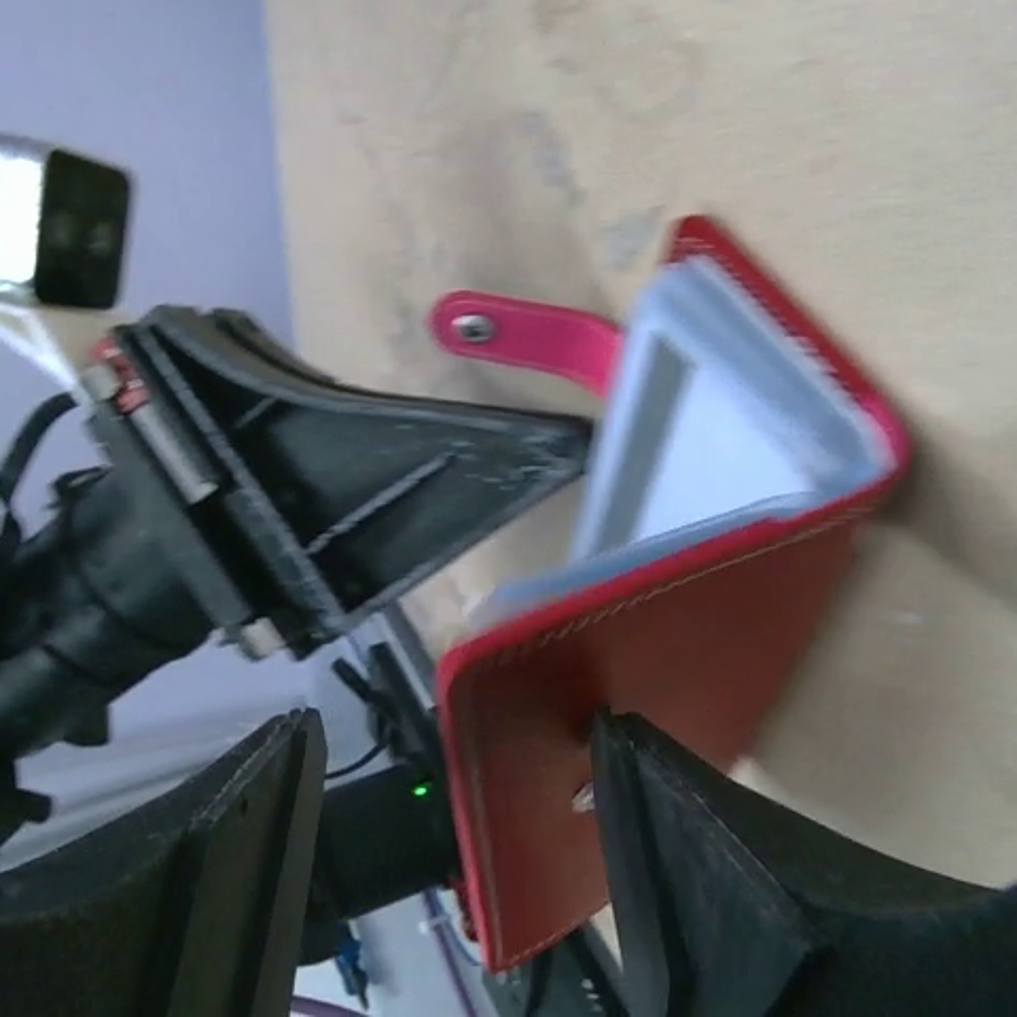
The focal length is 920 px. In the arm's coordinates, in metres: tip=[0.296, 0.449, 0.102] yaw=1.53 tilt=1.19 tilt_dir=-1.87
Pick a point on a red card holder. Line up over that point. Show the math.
Red card holder: at (674, 640)
Spot straight below the gripper: (815, 580)
Error right in the picture ≈ 0.011 m (as if seen from straight overhead; perspective puts the point's pixel left of the landing spot)
Error up in the picture ≈ 0.006 m (as if seen from straight overhead; perspective puts the point's pixel below the landing spot)
Picture right, in the arm's axes = (cos(yaw), sin(yaw)) = (cos(1.53), sin(1.53)) = (0.041, 0.999)
Picture up, in the arm's axes = (-sin(yaw), cos(yaw)) = (-0.999, 0.041)
Move = error right · picture right + error up · picture up = 0.011 · (0.041, 0.999) + 0.006 · (-0.999, 0.041) = (-0.006, 0.011) m
New position = tip + move = (0.296, 0.449) + (-0.006, 0.011) = (0.290, 0.460) m
Length of the move = √((-0.006)² + 0.011²) = 0.013 m
Lined up before the move (within 0.02 m)? 0.013 < 0.02, so yes
